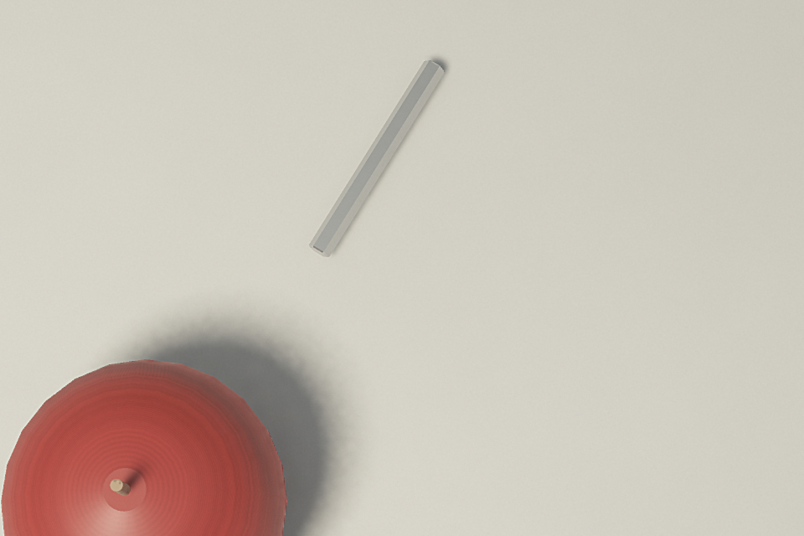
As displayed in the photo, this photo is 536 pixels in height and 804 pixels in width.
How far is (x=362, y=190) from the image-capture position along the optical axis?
1.499 ft

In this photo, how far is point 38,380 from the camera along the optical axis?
454mm

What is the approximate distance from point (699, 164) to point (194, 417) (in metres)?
0.14

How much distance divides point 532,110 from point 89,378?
12.9cm

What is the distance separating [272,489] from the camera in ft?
1.34

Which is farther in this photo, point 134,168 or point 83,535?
point 134,168

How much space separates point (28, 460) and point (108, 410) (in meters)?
0.02

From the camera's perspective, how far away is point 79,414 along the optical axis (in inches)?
15.73

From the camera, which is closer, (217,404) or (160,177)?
(217,404)

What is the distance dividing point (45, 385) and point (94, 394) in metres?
0.05

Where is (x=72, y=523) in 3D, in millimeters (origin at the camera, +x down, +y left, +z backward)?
(52, 68, -392)

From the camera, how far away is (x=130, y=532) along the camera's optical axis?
1.280 feet

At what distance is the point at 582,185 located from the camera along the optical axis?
461 millimetres

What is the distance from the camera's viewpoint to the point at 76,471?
1.291ft

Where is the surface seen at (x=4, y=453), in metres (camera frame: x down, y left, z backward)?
(0.044, 0.094, -0.450)

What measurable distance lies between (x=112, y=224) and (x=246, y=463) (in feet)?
0.28

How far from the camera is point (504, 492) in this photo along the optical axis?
0.45 metres

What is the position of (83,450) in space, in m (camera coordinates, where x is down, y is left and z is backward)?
(0.038, 0.066, -0.394)

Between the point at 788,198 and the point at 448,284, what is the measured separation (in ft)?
0.28

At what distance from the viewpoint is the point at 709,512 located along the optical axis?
0.45 meters
